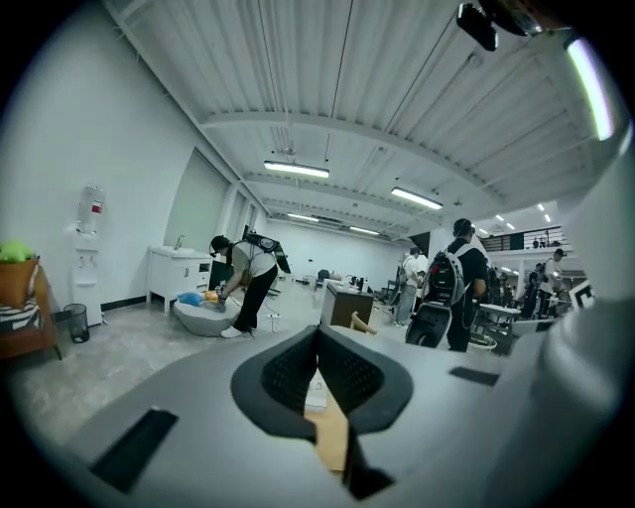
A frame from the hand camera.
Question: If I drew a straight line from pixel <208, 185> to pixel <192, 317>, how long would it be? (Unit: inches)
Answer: The distance is about 109.6 in.

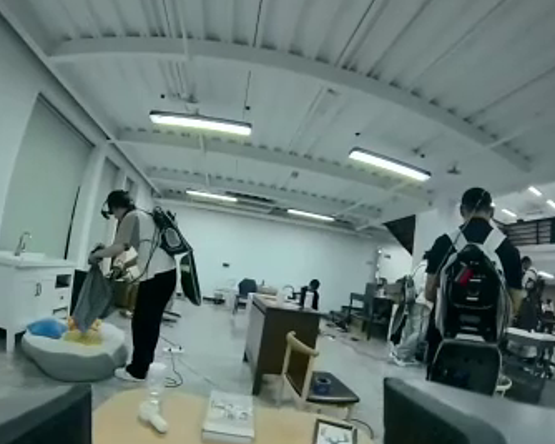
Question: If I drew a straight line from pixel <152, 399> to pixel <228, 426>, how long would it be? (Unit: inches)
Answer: The distance is about 12.2 in.

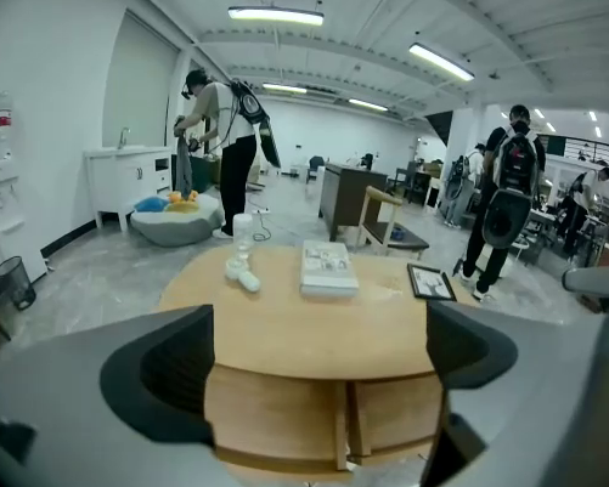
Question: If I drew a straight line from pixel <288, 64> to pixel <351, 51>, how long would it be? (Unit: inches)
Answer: The distance is about 68.8 in.

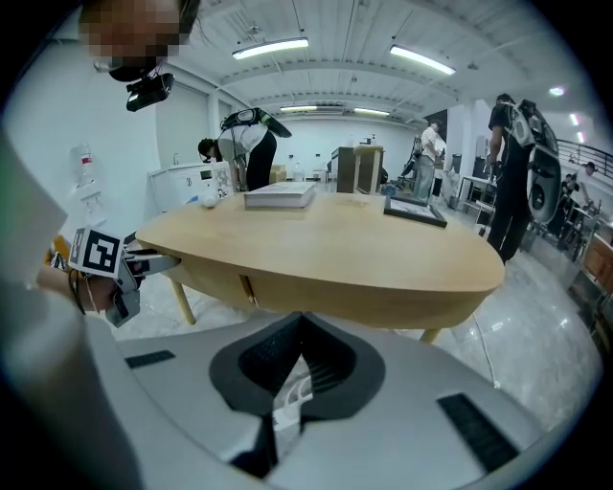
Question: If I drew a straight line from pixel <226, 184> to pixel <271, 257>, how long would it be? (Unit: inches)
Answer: The distance is about 20.5 in.

